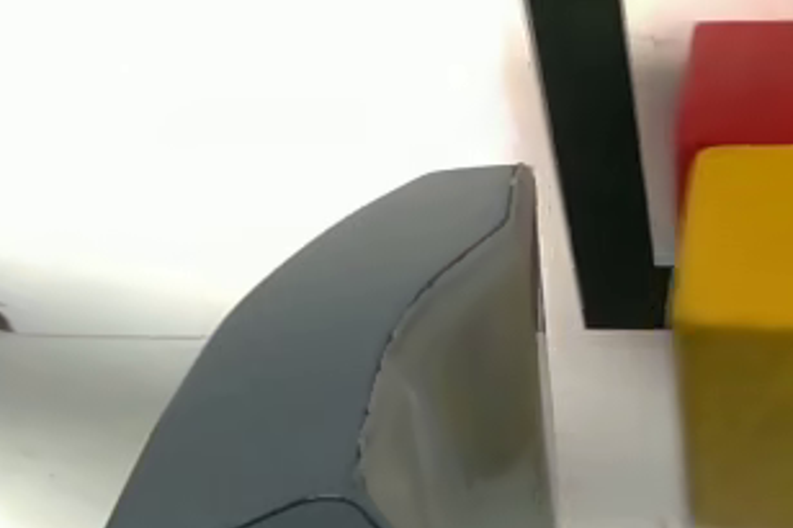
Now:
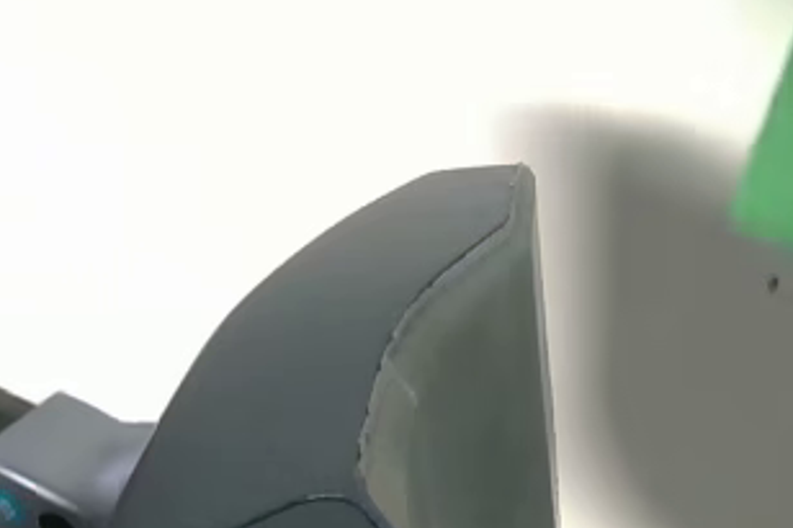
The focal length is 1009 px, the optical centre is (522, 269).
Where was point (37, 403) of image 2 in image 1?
out of view
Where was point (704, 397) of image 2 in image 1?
out of view
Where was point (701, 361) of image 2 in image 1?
out of view
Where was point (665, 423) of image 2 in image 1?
out of view
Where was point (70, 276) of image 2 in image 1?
out of view
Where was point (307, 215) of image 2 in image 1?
out of view
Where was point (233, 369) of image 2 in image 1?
on the gripper
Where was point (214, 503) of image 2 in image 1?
on the gripper
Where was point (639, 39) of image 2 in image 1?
out of view
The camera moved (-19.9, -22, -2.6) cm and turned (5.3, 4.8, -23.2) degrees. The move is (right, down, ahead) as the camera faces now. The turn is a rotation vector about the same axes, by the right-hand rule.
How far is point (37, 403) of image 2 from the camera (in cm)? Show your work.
Same point in image 1: out of view, so can't triangulate
Estimated depth ≈ 27.4 cm
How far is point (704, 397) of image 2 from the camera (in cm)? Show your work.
Same point in image 1: out of view, so can't triangulate
Estimated depth ≈ 19.8 cm
